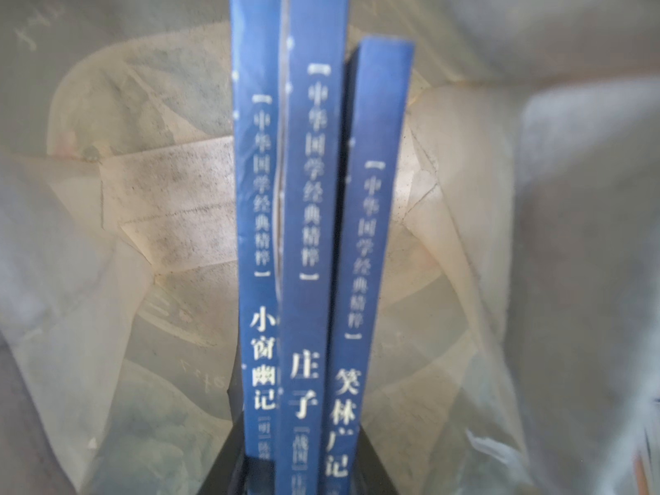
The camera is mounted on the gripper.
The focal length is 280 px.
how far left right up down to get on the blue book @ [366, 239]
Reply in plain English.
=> Shift 1.3 cm right and 6.7 cm up.
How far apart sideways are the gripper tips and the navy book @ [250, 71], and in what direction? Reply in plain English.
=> That's 0.9 cm left.
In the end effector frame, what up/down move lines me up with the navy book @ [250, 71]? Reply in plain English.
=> 9.3 cm up in the tool frame.
